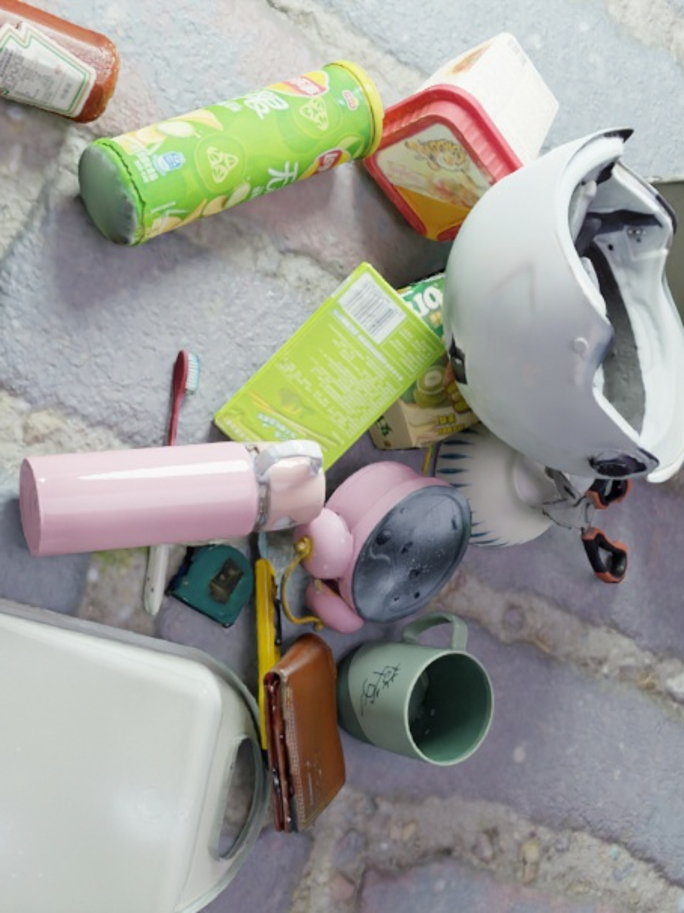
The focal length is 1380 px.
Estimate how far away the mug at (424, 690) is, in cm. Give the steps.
Edges: (336, 691), (493, 691)
Real size across the view ≈ 11.8 cm
Apparent size = 493 - 336 = 157 px
Distance = focal length * real size / apparent size = 1380 * 11.8 / 157 = 103.7 cm
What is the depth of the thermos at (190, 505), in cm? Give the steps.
Edges: (19, 507), (325, 482)
Real size across the view ≈ 20.4 cm
Apparent size = sqrt((325 - 19)^2 + (507 - 482)^2) = 307 px
Distance = focal length * real size / apparent size = 1380 * 20.4 / 307 = 91.7 cm
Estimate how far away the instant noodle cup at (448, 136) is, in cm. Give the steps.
Edges: (387, 198), (543, 77)
Real size across the view ≈ 15.0 cm
Apparent size = sqrt((543 - 387)^2 + (198 - 77)^2) = 197 px
Distance = focal length * real size / apparent size = 1380 * 15.0 / 197 = 105.1 cm
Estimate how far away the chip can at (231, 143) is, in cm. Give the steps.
Edges: (84, 203), (383, 104)
Real size across the view ≈ 21.8 cm
Apparent size = sqrt((383 - 84)^2 + (203 - 104)^2) = 315 px
Distance = focal length * real size / apparent size = 1380 * 21.8 / 315 = 95.5 cm
